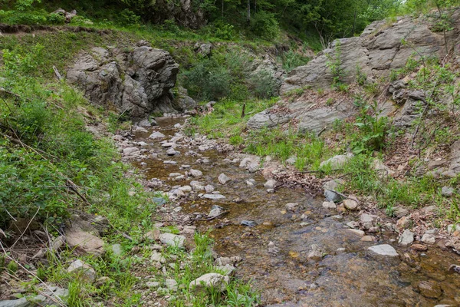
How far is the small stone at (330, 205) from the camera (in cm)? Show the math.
Edges: (322, 204), (336, 205)
Actual size ≈ 26.0 cm
Apparent size = √((336 - 322)² + (205 - 204)²) = 14 px
Focal length ≈ 270 px
Distance from the camera = focal length · actual size / apparent size = 270 · 26.0 / 14 = 501.4 cm
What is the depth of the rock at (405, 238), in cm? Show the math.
Edges: (398, 237), (414, 237)
Actual size ≈ 22.3 cm
Apparent size = 414 - 398 = 16 px
Distance from the camera = focal length · actual size / apparent size = 270 · 22.3 / 16 = 376.3 cm
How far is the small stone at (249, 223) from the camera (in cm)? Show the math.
Edges: (240, 222), (256, 224)
Actual size ≈ 28.0 cm
Apparent size = √((256 - 240)² + (224 - 222)²) = 16 px
Distance from the camera = focal length · actual size / apparent size = 270 · 28.0 / 16 = 472.5 cm
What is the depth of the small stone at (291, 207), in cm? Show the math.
Edges: (284, 206), (298, 206)
Actual size ≈ 25.5 cm
Apparent size = 298 - 284 = 14 px
Distance from the camera = focal length · actual size / apparent size = 270 · 25.5 / 14 = 491.8 cm
